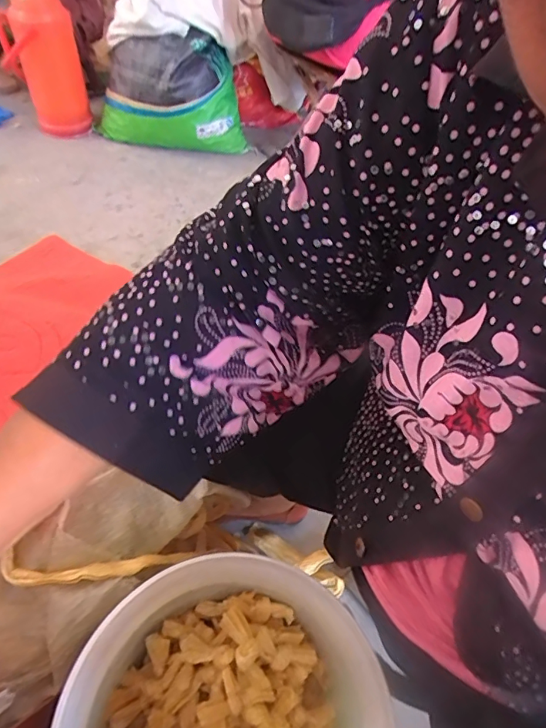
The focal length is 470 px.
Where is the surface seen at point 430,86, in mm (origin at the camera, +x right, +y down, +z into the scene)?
(67, -118, 198)

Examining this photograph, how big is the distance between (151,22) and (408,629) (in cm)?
125.4

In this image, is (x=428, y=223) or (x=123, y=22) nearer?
(x=428, y=223)

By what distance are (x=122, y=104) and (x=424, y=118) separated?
1263 millimetres

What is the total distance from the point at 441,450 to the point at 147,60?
1.22 metres

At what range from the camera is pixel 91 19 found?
4.766 feet

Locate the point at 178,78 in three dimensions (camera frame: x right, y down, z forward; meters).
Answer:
(-0.231, -0.700, 1.139)

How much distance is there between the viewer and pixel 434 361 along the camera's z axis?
24.6 centimetres

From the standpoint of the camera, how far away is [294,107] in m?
1.43

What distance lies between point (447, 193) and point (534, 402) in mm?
100

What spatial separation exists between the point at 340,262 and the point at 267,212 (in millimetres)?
47

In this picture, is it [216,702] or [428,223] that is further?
[216,702]

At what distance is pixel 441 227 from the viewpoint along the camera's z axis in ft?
0.73

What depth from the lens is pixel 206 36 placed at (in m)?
1.15

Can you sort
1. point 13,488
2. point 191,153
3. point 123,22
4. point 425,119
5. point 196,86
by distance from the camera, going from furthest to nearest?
point 191,153 → point 196,86 → point 123,22 → point 13,488 → point 425,119

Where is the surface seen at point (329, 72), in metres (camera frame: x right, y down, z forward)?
(0.135, -0.704, 1.124)

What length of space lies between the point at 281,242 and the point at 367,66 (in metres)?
0.09

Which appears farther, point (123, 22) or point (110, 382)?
point (123, 22)

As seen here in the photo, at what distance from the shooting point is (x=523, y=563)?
0.710ft

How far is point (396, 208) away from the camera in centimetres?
22.7

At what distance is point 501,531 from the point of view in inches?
8.46

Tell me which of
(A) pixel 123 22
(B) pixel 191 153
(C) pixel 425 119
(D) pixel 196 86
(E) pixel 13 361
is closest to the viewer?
(C) pixel 425 119

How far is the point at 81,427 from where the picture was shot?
24.4 centimetres
